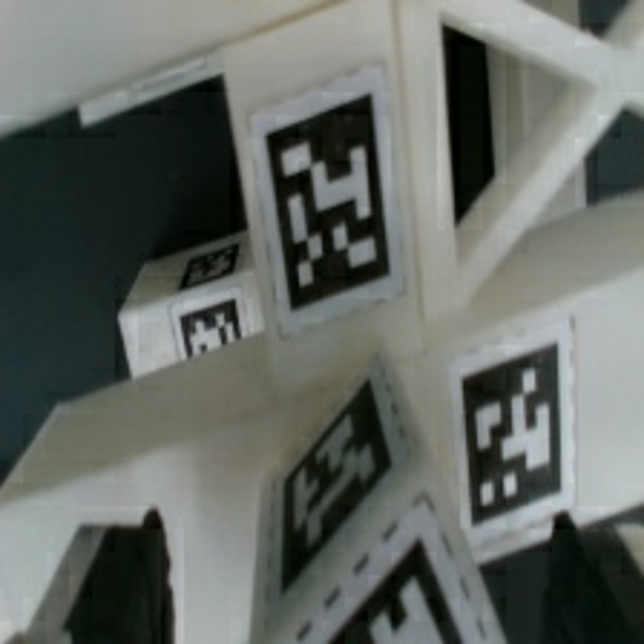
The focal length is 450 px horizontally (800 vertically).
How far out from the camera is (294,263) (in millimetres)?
87

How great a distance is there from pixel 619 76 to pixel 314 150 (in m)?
0.062

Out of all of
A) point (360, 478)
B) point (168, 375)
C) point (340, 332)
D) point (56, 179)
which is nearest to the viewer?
point (360, 478)

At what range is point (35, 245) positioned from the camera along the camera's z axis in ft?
0.603

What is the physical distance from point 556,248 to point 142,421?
0.318 ft

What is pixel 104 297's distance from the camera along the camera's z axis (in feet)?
0.618

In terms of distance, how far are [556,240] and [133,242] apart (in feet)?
0.503

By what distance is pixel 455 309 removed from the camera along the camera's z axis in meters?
0.098

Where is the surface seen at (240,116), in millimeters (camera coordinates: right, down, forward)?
(-16, -20, 81)

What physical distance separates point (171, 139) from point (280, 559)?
133 millimetres

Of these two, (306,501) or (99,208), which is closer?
(306,501)

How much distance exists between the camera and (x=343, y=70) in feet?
0.266

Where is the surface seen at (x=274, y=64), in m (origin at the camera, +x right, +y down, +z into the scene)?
(-0.009, -0.025, 0.080)

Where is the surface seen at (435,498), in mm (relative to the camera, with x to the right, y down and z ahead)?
(14, 14, 60)

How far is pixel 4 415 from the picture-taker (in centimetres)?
19.6

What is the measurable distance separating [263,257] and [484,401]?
0.048 metres

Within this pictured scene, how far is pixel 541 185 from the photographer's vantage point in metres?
0.095

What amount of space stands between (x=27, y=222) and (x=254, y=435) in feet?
0.470

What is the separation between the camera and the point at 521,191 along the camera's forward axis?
96 mm

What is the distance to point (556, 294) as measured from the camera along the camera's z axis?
0.304 ft

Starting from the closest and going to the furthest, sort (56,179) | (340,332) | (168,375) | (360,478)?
(360,478), (340,332), (168,375), (56,179)

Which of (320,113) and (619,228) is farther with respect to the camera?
(619,228)
